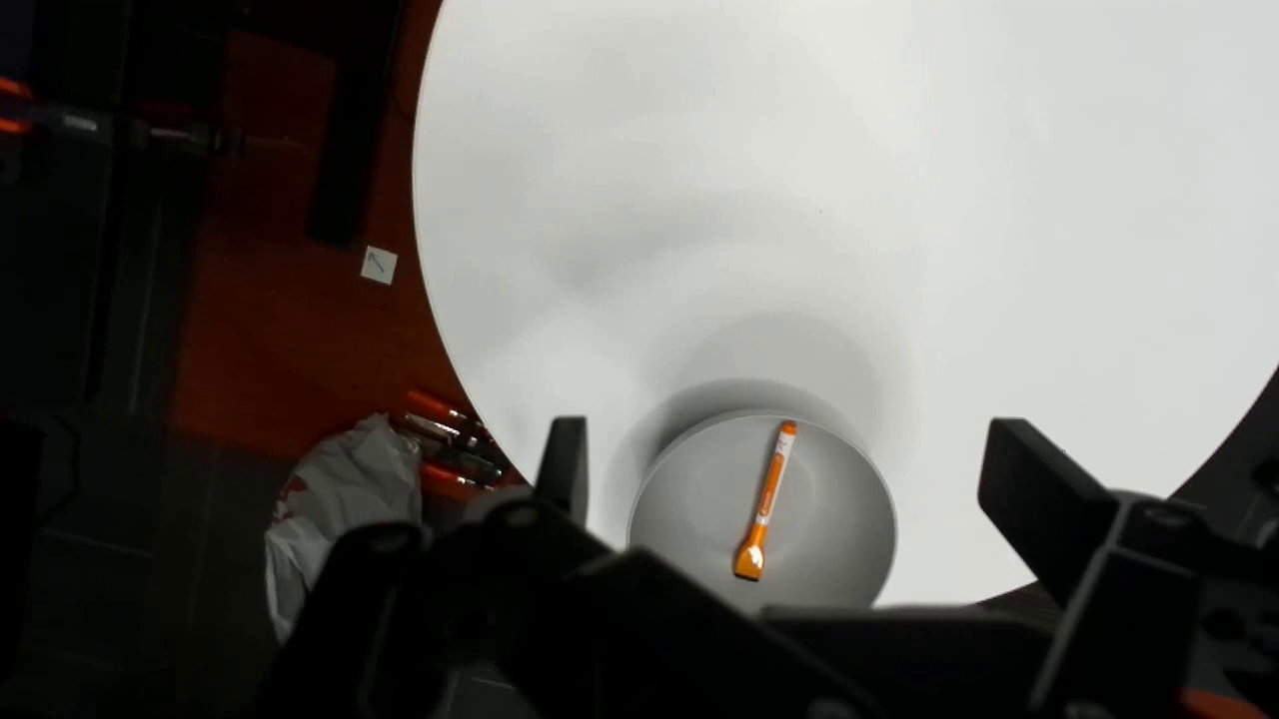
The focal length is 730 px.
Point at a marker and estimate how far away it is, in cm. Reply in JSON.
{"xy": [769, 489], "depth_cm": 48.7}
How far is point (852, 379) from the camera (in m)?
0.505
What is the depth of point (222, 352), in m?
1.233
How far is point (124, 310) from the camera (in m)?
1.203
